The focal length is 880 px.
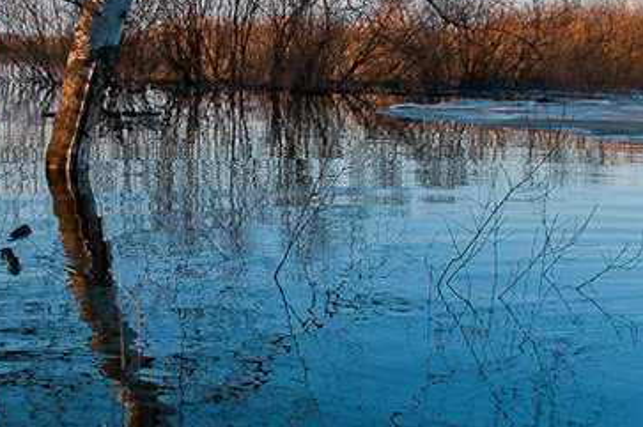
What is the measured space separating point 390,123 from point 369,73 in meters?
10.7

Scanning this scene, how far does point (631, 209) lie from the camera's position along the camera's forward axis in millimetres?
7017

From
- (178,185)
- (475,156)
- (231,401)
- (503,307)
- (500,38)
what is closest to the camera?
(231,401)

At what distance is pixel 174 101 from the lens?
846 inches

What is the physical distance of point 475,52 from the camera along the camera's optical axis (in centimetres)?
2704

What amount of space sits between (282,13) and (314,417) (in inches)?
906

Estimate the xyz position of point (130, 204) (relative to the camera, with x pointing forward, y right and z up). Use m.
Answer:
(6.97, -1.54, 0.07)

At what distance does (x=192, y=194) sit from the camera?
7.46m

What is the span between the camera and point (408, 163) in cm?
987

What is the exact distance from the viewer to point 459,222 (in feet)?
20.4

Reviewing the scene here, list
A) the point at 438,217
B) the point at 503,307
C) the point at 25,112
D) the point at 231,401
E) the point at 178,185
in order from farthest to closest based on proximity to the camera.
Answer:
the point at 25,112, the point at 178,185, the point at 438,217, the point at 503,307, the point at 231,401

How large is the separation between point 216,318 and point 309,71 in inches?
886

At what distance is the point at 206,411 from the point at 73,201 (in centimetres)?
459

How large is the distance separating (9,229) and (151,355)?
281cm

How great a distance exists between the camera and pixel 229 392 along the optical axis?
3.02m

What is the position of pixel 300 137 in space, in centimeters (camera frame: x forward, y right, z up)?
(1309, -33, 113)

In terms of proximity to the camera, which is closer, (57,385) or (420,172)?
(57,385)

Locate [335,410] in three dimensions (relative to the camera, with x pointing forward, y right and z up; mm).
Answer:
(2904, 39, -630)

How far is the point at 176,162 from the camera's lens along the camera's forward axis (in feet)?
32.2

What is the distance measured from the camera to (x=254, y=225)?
19.8ft

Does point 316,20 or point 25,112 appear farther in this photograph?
point 316,20

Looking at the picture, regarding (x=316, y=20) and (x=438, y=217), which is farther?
(x=316, y=20)

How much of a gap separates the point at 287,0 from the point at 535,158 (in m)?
15.4
